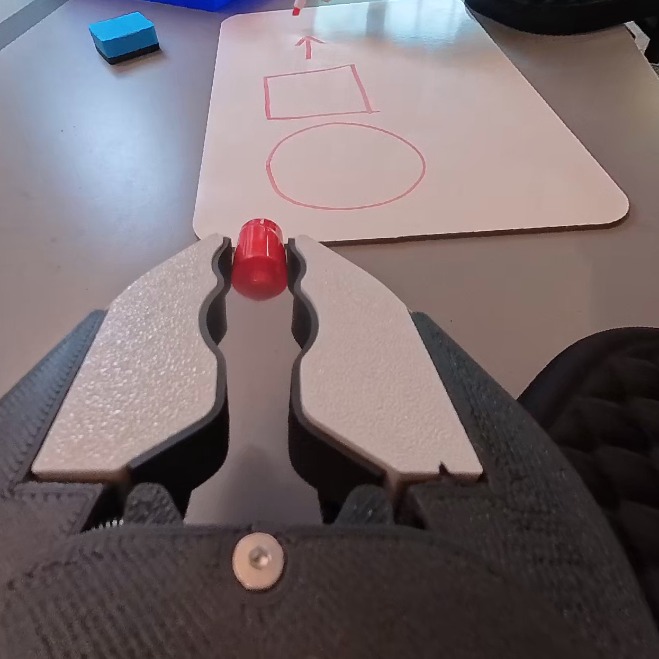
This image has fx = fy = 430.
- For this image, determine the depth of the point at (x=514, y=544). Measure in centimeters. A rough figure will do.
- Approx. 6 centimeters.
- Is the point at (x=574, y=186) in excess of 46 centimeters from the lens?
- No.
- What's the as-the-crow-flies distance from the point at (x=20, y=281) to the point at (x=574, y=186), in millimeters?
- Approx. 301 millimeters.
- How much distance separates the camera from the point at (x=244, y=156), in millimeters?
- Approx. 257 millimeters.
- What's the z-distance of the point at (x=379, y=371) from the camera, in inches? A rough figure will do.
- Approx. 3 inches.
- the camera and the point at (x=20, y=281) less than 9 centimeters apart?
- No.
